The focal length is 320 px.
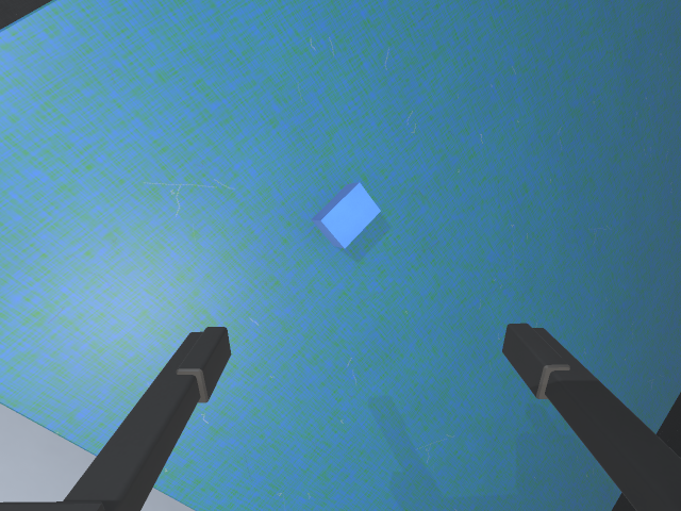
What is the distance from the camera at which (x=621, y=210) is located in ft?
1.460

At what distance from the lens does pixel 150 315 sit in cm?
21.7

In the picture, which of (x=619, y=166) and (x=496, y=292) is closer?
(x=496, y=292)

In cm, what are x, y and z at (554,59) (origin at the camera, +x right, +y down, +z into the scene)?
(23.3, -21.4, 34.9)

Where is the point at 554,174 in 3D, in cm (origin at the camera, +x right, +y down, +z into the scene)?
(25.0, -9.5, 37.5)

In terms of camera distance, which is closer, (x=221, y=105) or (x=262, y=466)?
(x=221, y=105)

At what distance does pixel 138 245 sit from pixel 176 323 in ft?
0.191

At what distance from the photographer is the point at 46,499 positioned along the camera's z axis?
45.8cm

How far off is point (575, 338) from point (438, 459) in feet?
0.831

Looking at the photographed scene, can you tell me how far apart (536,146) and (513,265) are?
134 millimetres

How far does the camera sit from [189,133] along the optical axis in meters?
0.213

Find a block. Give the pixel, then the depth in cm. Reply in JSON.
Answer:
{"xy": [346, 215], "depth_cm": 24.5}

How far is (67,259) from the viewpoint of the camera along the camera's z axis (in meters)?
0.194

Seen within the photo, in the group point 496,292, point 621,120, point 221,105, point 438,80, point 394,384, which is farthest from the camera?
point 621,120

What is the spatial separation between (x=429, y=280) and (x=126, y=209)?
256 mm

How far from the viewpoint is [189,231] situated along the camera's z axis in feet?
0.723

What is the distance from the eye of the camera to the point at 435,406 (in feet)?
1.124

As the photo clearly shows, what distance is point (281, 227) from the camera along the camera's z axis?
0.247 meters
